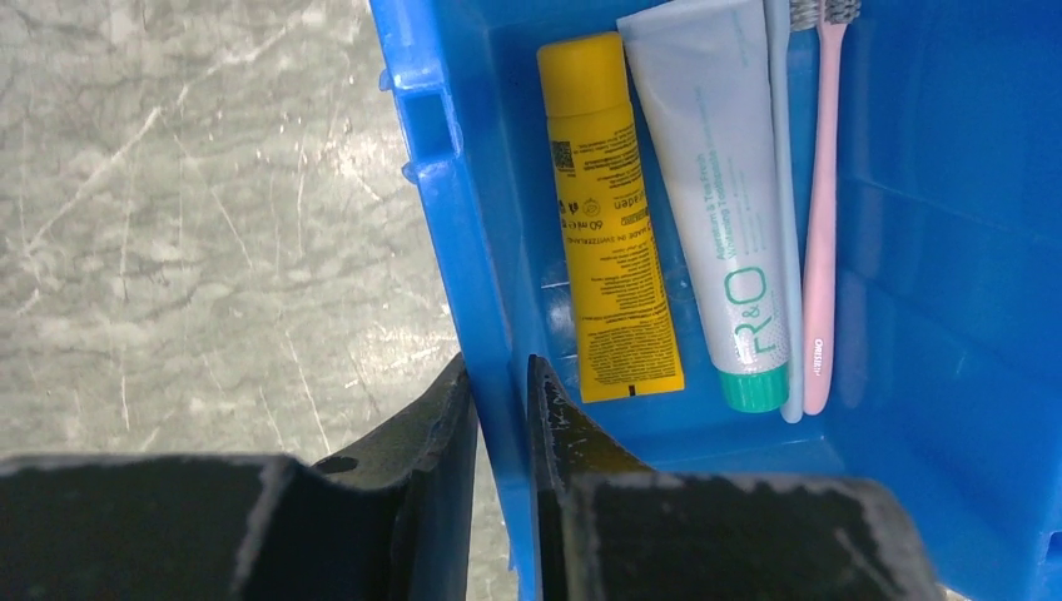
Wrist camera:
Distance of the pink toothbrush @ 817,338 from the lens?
0.225 meters.

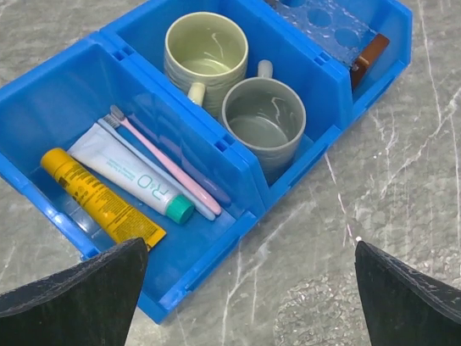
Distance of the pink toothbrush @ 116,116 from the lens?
0.437 meters.

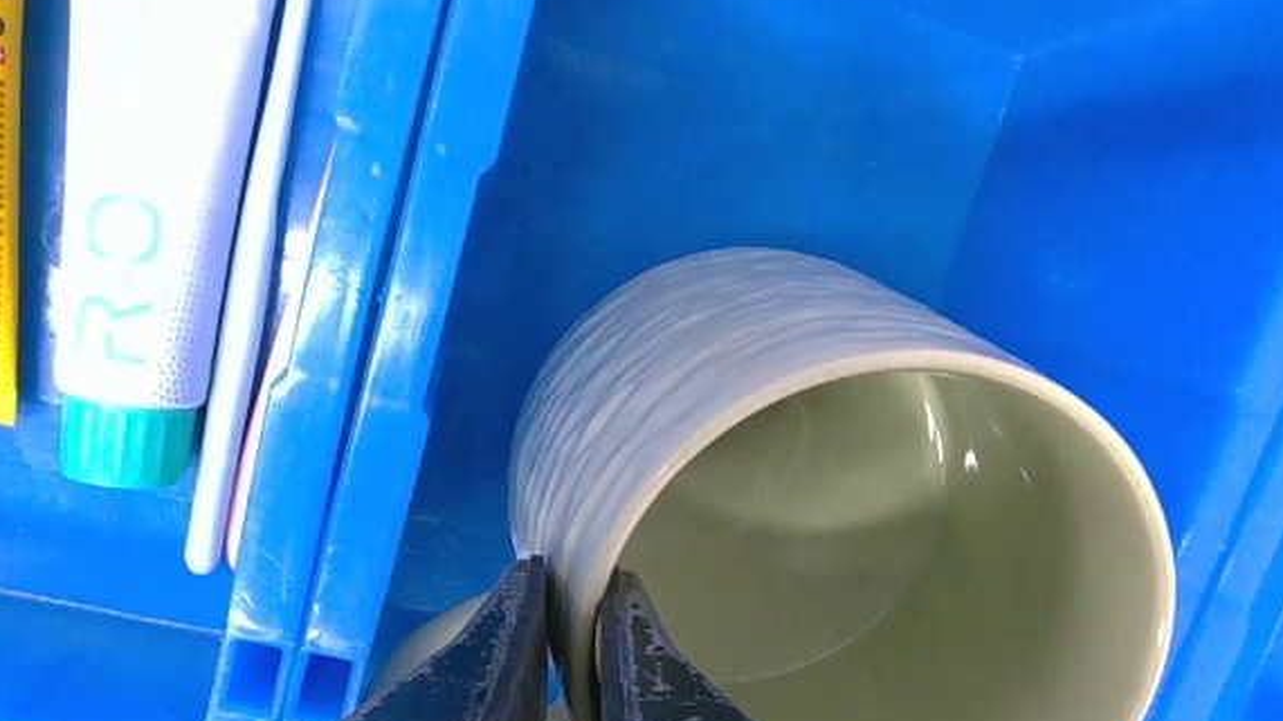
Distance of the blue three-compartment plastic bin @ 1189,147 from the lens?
0.190 meters.

